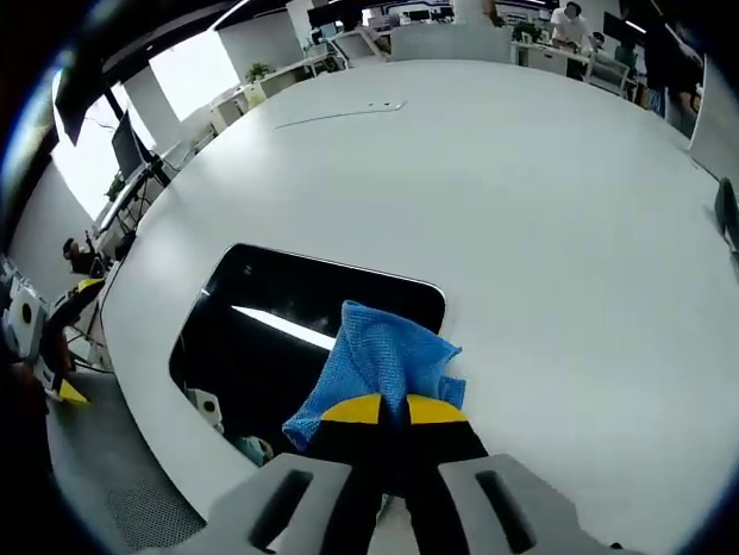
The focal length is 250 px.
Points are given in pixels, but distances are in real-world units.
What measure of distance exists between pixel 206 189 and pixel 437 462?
526mm

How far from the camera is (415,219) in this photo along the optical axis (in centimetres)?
20.2

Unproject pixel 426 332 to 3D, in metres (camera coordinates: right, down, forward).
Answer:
(0.027, 0.027, 0.116)

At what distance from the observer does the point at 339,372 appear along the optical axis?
118 millimetres

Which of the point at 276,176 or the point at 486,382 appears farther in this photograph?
the point at 276,176

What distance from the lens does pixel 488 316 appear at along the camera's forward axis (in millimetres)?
144

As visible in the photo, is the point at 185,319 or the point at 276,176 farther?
the point at 276,176

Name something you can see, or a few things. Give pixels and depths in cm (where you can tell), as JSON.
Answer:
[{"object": "dark rectangular mirror", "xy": [270, 323]}, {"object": "blue cleaning cloth", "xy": [382, 366], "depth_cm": 11.0}, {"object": "large white round table", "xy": [520, 198], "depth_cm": 19.0}]

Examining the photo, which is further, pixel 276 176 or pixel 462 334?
pixel 276 176

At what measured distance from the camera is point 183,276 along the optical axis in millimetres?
255

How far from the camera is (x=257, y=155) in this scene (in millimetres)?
396

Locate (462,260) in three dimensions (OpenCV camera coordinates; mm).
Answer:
(66, -13, 171)

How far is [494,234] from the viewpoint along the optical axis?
0.176m

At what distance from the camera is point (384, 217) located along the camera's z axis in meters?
0.213

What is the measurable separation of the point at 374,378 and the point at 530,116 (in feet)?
1.451

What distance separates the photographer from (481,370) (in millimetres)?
128

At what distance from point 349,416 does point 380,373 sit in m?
0.029

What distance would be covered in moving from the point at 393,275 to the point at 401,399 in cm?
9.0
